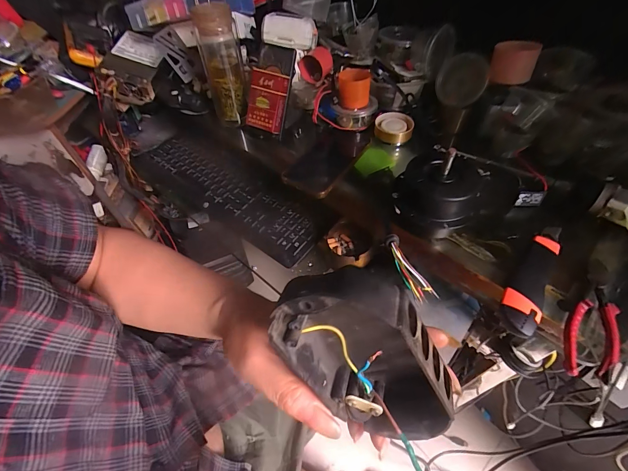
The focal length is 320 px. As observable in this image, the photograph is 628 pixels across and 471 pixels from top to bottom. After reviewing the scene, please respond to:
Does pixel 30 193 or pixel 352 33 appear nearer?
pixel 30 193

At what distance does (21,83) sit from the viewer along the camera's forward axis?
563mm

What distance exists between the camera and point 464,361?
744mm

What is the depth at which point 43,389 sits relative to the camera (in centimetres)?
22.6

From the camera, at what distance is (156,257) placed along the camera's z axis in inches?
13.40

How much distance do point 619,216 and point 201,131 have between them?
769 millimetres

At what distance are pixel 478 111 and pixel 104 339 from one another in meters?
0.603

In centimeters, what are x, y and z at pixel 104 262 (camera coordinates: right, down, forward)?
(-21.6, 2.8, 33.1)

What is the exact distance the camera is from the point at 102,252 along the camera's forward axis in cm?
33.4

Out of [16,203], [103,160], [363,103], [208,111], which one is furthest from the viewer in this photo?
[103,160]

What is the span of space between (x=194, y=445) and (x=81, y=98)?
75.6 centimetres

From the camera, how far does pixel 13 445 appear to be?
0.207 m

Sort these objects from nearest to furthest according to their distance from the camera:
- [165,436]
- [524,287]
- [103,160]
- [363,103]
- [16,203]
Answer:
[16,203] < [165,436] < [524,287] < [363,103] < [103,160]

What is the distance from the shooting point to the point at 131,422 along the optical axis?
284 millimetres

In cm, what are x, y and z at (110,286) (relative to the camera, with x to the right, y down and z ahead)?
(-20.9, 5.2, 32.9)

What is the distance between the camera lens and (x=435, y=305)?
1.621ft

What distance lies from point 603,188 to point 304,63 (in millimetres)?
473

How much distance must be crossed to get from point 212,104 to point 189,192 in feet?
0.590

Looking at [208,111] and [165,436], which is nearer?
[165,436]

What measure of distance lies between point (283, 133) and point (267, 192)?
0.115 m

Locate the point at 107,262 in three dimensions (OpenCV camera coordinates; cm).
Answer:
(-21.4, 2.8, 33.1)

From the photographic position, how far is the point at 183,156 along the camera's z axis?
0.708 metres

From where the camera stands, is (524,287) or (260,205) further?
(260,205)
